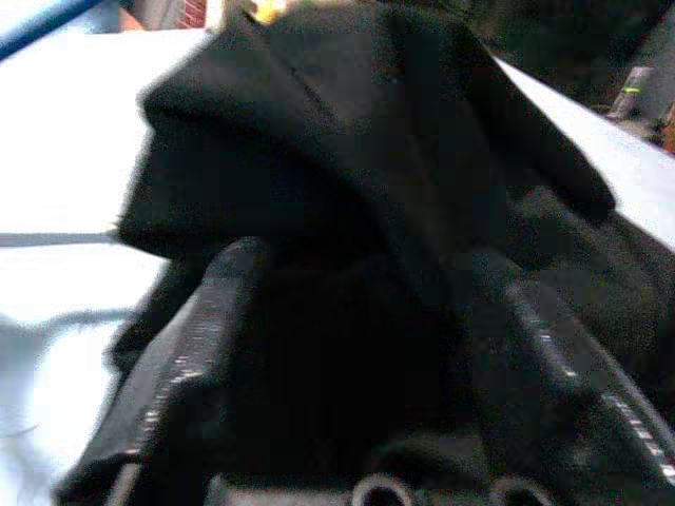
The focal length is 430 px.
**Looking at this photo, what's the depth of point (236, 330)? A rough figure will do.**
Around 7 centimetres

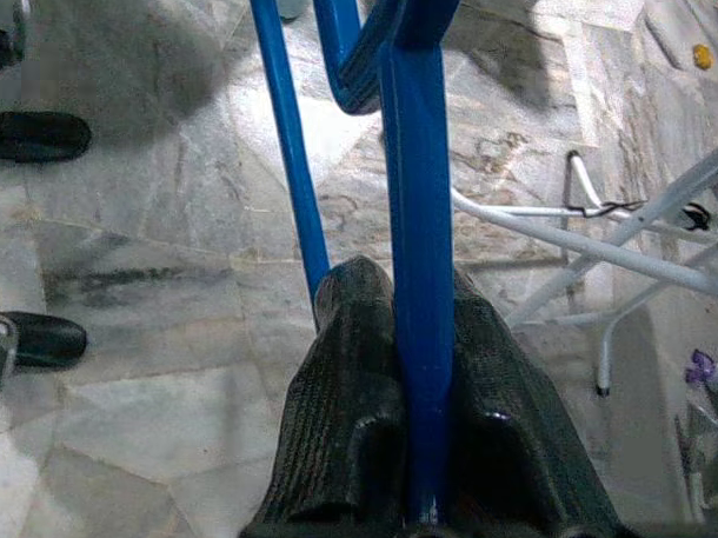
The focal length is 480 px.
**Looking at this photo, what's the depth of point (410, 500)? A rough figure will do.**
Around 7 centimetres

